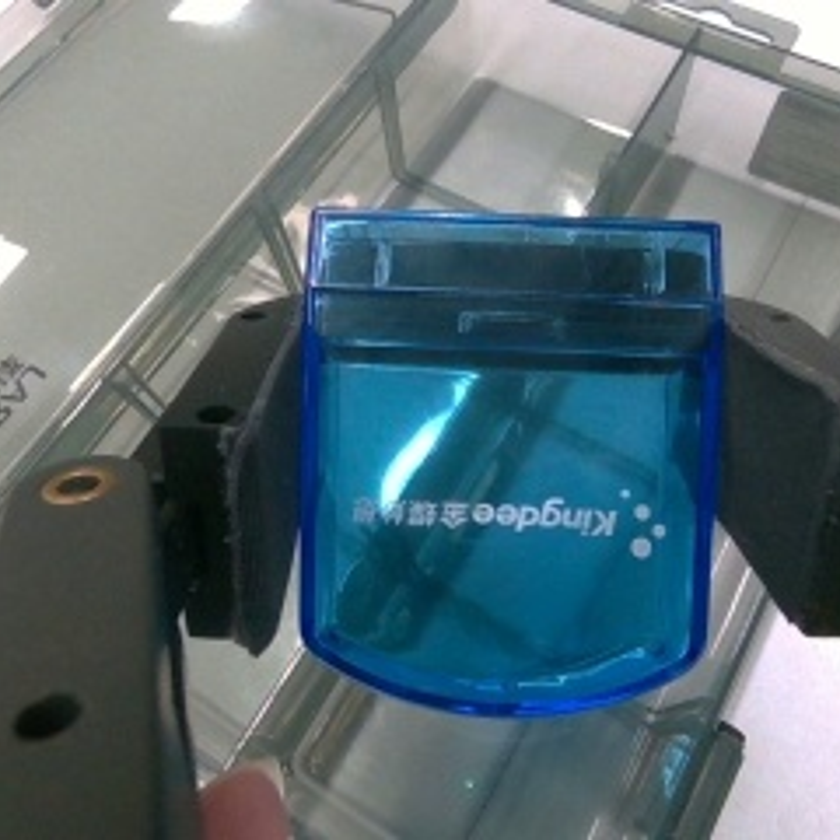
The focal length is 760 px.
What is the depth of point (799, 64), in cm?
18.4
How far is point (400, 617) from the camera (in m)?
0.083
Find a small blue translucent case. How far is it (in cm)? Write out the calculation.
Location: (512, 334)
Edges: (501, 713), (517, 220)
Span in the image = √((517 − 501)² + (713 − 220)²) = 493 px
Real span ≈ 5.5 cm
Depth = focal length × real span ÷ span in the image = 760 × 5.5 ÷ 493 = 8.5 cm
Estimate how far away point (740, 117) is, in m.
0.200
